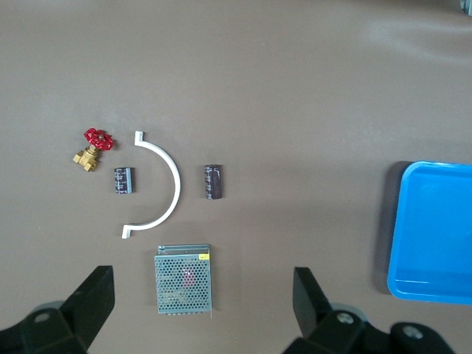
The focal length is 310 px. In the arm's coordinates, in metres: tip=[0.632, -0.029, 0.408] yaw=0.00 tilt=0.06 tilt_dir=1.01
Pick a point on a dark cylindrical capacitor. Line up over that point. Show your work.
Dark cylindrical capacitor: pixel (215, 180)
Spot straight below the gripper: (210, 195)
Gap right in the picture ≈ 0.008 m
Gap up in the picture ≈ 0.027 m
Picture right, in the arm's axes = (cos(yaw), sin(yaw)) = (cos(0.00), sin(0.00)) = (1.000, 0.000)
Picture up, in the arm's axes = (-sin(yaw), cos(yaw)) = (0.000, 1.000)
Move = gap right × picture right + gap up × picture up = 0.008 × (1.000, 0.000) + 0.027 × (0.000, 1.000) = (0.008, 0.027) m
New position = tip + move = (0.632, -0.029) + (0.008, 0.027) = (0.640, -0.002) m
Length of the move = √(0.008² + 0.027²) = 0.028 m
Lined up already (within 0.02 m)? 0.028 ≥ 0.02, so no
